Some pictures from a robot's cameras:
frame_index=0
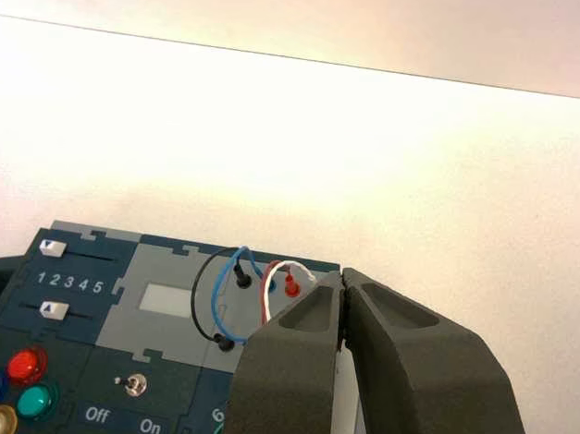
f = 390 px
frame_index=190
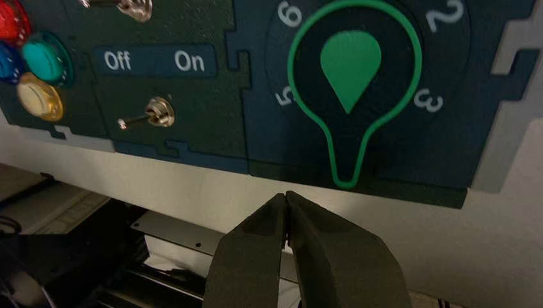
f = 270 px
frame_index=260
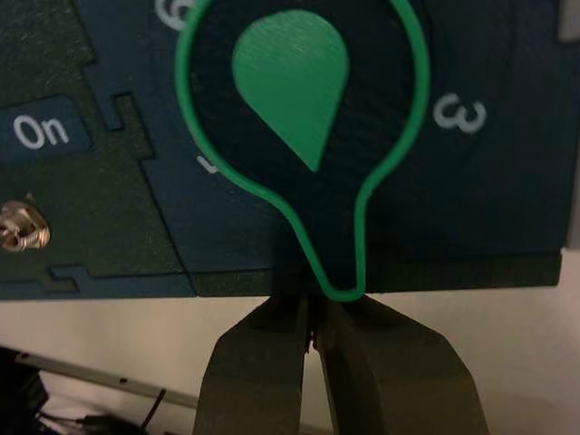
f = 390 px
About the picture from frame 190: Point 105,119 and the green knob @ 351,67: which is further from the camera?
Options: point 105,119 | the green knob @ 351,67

point 105,119

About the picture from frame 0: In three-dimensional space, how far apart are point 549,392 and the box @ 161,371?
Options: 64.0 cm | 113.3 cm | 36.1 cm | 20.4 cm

36.1 cm

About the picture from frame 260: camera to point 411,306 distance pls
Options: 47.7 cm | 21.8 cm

21.8 cm

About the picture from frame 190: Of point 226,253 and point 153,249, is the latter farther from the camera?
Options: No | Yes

Yes

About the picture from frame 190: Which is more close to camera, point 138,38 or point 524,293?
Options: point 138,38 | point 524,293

point 138,38

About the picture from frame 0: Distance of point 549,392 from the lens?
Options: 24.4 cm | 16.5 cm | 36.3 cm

36.3 cm

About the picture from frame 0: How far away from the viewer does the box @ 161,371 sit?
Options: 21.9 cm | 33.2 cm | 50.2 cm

33.2 cm

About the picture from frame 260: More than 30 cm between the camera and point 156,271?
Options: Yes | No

No

